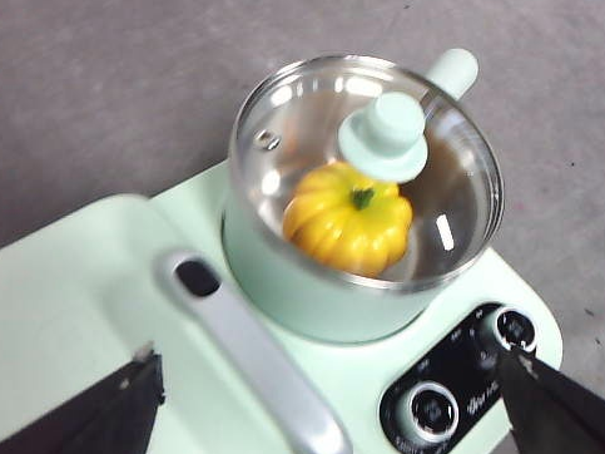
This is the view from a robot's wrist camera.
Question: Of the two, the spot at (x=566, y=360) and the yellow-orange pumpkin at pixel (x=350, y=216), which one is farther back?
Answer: The spot at (x=566, y=360).

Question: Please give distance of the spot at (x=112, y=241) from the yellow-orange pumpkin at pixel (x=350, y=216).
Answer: 135 mm.

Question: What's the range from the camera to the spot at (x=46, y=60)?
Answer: 489 mm.

